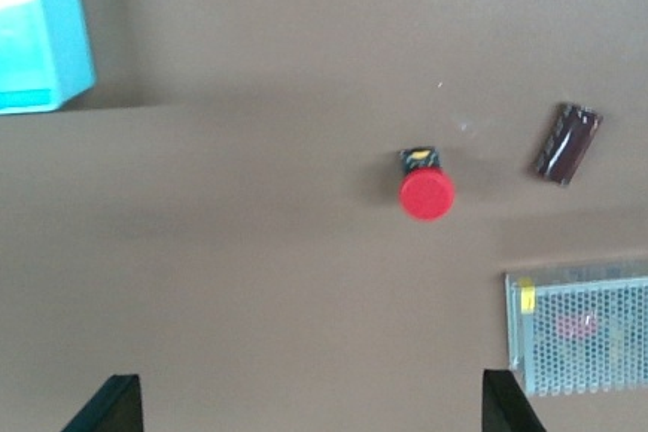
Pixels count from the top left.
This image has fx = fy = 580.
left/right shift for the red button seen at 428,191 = right: 6 centimetres
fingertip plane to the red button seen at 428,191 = 24 centimetres
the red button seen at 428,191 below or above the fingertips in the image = above
